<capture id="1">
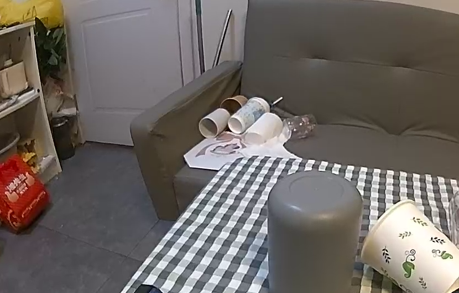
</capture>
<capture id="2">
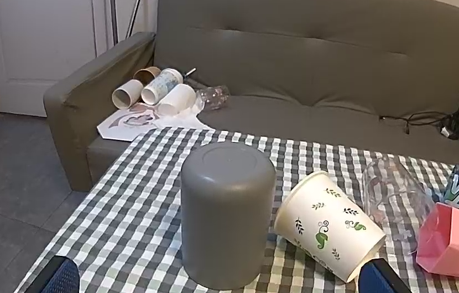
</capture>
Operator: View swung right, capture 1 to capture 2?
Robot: Yes
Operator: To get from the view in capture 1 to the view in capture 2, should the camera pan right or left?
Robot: Right
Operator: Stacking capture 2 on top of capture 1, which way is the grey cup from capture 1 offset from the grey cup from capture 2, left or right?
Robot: Right
